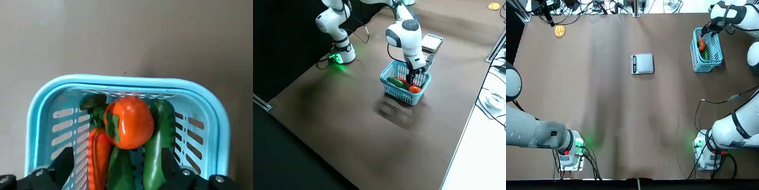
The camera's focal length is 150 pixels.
Q1. Which one's nearer, the point at x=151, y=64 or the tomato at x=128, y=123? Tell me briefly.
A1. the tomato at x=128, y=123

Q2. how far away is the cucumber at x=156, y=150 from the camera in this shot
Tell me briefly.
A2. The camera is 0.257 m from the cucumber at x=156, y=150.

Q3. Depth reading at the point at x=89, y=179? Tell me briefly.
A3. Estimated at 0.278 m.

Q4. What's the camera's distance to the point at x=55, y=11? Tell me briefly.
A4. That's 0.309 m.

Q5. Is the point at x=68, y=94 more than 0.09 m from where the picture was taken?
A5. Yes.

Q6. Does the point at x=229, y=109 appear deeper in the image than the point at x=186, y=103?
A6. Yes.

